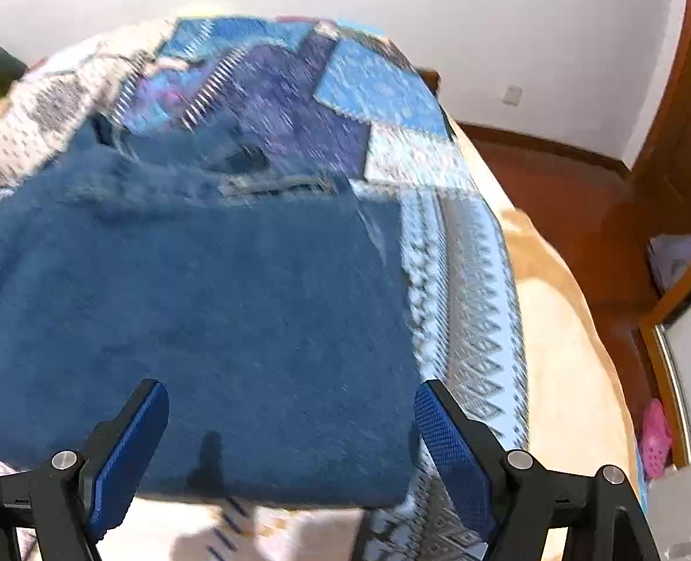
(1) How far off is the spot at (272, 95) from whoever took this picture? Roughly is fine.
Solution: Somewhere near 40 cm.
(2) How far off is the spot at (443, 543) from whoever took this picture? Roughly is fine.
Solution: Somewhere near 14 cm.
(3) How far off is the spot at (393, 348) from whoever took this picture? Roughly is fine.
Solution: Somewhere near 20 cm.
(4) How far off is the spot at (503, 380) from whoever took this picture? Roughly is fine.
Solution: Somewhere near 20 cm.
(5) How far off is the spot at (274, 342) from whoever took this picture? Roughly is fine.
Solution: Somewhere near 19 cm.
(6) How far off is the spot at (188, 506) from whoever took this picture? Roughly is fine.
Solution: Somewhere near 15 cm.
